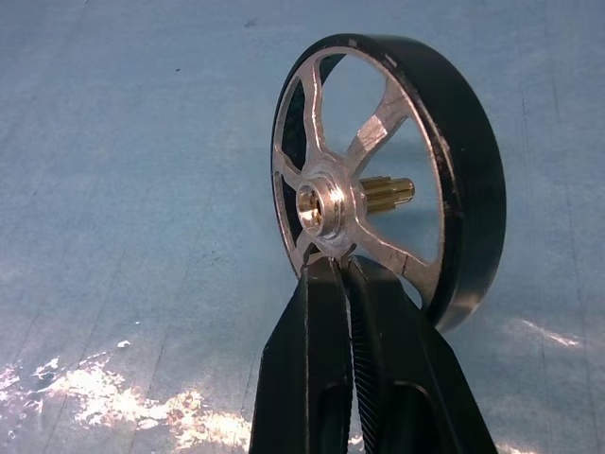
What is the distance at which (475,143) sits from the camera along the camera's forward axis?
0.242 ft

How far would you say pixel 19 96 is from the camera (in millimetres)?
266

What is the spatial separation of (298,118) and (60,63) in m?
0.25

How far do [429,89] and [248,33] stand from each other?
0.20 m

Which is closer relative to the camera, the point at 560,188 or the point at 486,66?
the point at 560,188

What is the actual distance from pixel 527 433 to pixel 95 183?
230 millimetres

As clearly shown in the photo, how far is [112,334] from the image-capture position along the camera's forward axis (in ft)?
0.55

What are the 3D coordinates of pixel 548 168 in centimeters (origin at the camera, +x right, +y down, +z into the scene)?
(10.6, -2.5, 15.6)

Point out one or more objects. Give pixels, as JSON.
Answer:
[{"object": "spoked rotor", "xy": [383, 213]}]

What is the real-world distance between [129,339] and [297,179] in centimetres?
10.9

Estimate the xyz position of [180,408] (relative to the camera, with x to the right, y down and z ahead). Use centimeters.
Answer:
(-4.7, 7.1, 14.5)

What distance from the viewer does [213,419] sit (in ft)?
0.46

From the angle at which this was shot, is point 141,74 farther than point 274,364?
Yes

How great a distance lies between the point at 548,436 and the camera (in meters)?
0.12

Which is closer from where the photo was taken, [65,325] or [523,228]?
[523,228]

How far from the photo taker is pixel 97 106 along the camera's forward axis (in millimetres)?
240

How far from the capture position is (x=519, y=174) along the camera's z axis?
157mm

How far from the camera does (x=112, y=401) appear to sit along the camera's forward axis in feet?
0.51
